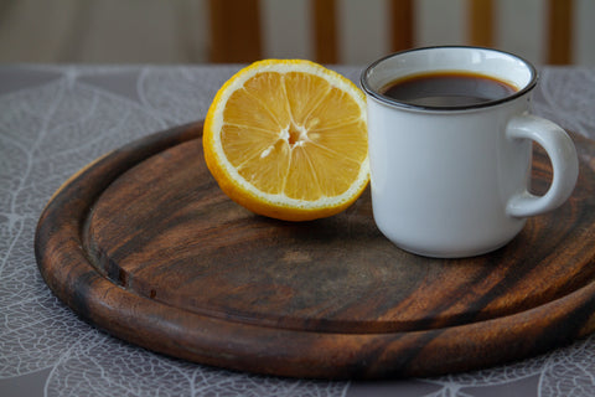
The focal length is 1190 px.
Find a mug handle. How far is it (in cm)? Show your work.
Location: (557, 158)
Endpoints: (544, 119), (544, 211)
Apparent size = 211 − 119 = 92 px
True size ≈ 3.8 cm
Distance from the camera = focal length × true size ÷ apparent size = 1190 × 3.8 ÷ 92 = 49.2 cm
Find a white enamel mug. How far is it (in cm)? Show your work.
Location: (460, 156)
Endpoints: (403, 52), (505, 243)
Apparent size = √((505 − 403)² + (243 − 52)²) = 217 px
True size ≈ 9.3 cm
Distance from the camera = focal length × true size ÷ apparent size = 1190 × 9.3 ÷ 217 = 51.0 cm
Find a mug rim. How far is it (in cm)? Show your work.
Location: (443, 107)
Endpoints: (361, 84), (537, 80)
Apparent size = √((537 − 361)² + (84 − 80)²) = 176 px
True size ≈ 7.5 cm
Distance from the camera = focal length × true size ÷ apparent size = 1190 × 7.5 ÷ 176 = 50.7 cm
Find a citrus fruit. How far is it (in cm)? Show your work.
Location: (288, 139)
Endpoints: (213, 99), (367, 181)
Apparent size = √((367 − 213)² + (181 − 99)²) = 174 px
True size ≈ 8.3 cm
Distance from the camera = focal length × true size ÷ apparent size = 1190 × 8.3 ÷ 174 = 56.8 cm
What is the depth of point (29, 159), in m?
0.705
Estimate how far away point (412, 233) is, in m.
0.520
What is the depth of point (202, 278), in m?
0.520
